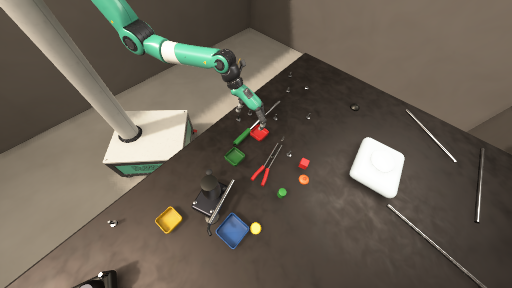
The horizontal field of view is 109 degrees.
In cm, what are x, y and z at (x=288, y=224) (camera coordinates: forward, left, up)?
(70.7, -12.5, -31.0)

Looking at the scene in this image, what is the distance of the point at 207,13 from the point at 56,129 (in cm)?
197.2

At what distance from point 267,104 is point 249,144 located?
0.962 ft

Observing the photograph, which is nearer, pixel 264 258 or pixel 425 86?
pixel 264 258

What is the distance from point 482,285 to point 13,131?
2.912 metres

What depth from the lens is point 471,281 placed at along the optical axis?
65.6 cm

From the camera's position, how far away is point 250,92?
2.404 feet

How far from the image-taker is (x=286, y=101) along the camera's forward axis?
107.3 centimetres

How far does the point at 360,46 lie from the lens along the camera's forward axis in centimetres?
215.7

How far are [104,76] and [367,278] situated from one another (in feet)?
7.904

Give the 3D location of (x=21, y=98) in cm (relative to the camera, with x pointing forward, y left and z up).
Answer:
(139.8, 178.6, 34.7)

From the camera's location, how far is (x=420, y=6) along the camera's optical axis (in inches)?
65.59

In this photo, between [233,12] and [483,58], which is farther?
[233,12]

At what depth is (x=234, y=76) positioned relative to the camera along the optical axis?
673mm

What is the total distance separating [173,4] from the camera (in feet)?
6.113

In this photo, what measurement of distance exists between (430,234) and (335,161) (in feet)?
1.459

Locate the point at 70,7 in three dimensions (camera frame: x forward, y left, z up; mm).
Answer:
(1330, 1344, 989)

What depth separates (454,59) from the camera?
5.712 feet

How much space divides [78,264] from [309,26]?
2.901 meters

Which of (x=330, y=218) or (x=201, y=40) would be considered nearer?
(x=330, y=218)

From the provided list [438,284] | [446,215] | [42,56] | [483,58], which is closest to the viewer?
[438,284]

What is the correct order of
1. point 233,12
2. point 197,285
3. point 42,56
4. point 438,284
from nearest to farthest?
point 197,285 → point 438,284 → point 42,56 → point 233,12

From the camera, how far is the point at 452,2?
1540mm
